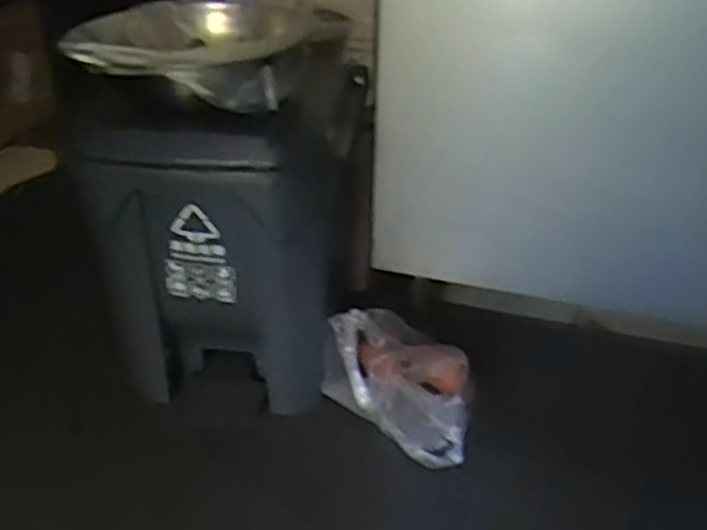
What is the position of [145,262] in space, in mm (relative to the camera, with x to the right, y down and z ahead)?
(-278, -3, 1001)

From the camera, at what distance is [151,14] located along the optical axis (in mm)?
1001

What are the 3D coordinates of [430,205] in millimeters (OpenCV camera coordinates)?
(112, -87, 1089)

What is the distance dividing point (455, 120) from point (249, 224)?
0.314 metres

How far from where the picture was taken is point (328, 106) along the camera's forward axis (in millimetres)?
1028

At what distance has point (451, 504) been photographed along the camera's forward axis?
1086 millimetres

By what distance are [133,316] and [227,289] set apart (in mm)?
157

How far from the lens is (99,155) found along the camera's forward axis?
2.912 ft

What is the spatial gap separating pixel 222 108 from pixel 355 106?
248 mm

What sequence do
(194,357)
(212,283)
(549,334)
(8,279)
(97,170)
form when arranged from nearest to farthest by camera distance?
(97,170)
(212,283)
(194,357)
(549,334)
(8,279)

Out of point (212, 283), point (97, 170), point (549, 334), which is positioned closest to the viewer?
point (97, 170)

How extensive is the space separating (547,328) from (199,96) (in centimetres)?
75.9

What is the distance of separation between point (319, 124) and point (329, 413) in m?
0.416

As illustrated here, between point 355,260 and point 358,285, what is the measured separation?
0.228 ft

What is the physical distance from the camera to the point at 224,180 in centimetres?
89.3

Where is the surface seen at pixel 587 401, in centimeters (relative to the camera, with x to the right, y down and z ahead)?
(43.6, 25.5, 139.7)

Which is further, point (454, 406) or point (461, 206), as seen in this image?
point (461, 206)

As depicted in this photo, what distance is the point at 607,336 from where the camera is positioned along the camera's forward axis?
131.2 cm

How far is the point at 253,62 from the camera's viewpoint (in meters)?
0.869

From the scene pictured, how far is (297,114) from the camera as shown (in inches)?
39.22

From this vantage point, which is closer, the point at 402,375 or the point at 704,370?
the point at 402,375

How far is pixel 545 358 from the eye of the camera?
1.387 meters
